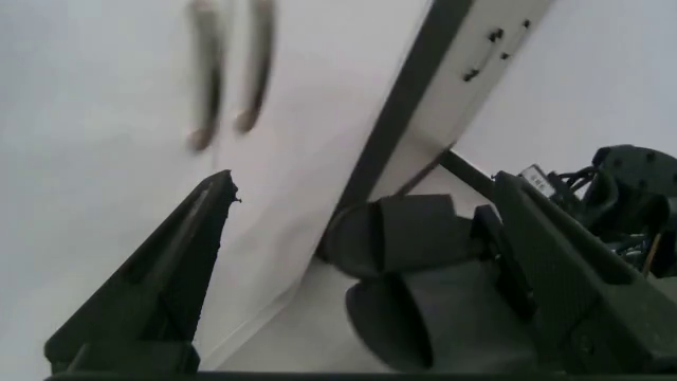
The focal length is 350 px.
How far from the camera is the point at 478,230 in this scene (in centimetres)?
34.6
